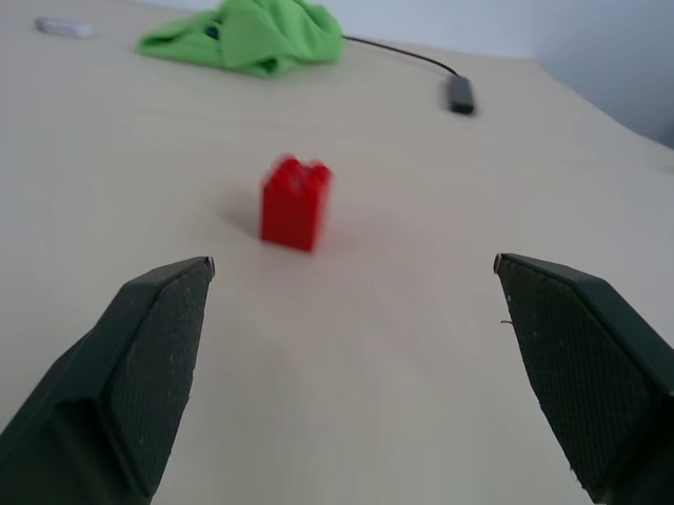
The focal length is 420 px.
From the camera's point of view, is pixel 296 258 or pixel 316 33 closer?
pixel 296 258

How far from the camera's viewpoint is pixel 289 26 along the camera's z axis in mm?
426

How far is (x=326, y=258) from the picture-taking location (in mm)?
218

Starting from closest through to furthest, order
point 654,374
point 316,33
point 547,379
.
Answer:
1. point 654,374
2. point 547,379
3. point 316,33

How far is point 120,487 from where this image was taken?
0.205ft

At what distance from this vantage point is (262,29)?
0.406 m

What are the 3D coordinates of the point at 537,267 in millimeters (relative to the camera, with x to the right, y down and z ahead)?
(43, 3, 86)

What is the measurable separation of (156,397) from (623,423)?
0.242 feet

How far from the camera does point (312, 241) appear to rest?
21.4 centimetres

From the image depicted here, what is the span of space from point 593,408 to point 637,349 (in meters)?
0.013

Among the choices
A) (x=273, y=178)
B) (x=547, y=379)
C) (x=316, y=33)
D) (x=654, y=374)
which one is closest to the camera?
(x=654, y=374)

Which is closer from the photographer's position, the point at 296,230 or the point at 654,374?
the point at 654,374

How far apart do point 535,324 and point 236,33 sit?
42.4 cm

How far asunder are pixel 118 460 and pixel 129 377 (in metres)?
0.012

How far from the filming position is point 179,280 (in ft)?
0.269

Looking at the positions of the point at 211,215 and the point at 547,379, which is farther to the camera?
the point at 211,215

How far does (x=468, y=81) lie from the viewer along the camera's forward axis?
50.9cm

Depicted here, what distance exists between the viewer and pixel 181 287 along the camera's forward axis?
0.083m

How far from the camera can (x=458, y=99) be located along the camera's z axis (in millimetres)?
448

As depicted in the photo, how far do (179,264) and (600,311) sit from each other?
83 millimetres

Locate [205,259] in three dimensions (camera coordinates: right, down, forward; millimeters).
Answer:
(-31, 2, 102)

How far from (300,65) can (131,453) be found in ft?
1.581

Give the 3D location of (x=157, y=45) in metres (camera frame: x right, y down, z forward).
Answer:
(-0.181, -0.216, 0.428)
